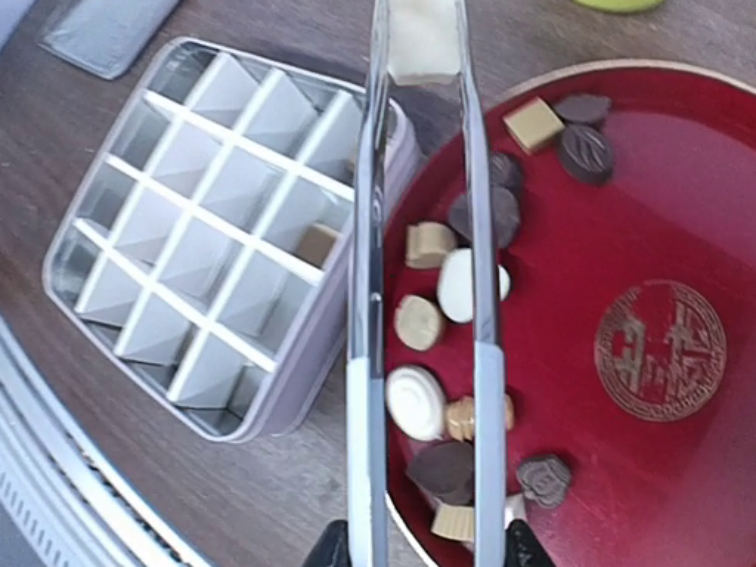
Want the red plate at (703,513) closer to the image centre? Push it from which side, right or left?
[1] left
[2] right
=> 2
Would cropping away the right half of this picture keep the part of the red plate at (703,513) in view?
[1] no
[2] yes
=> 1
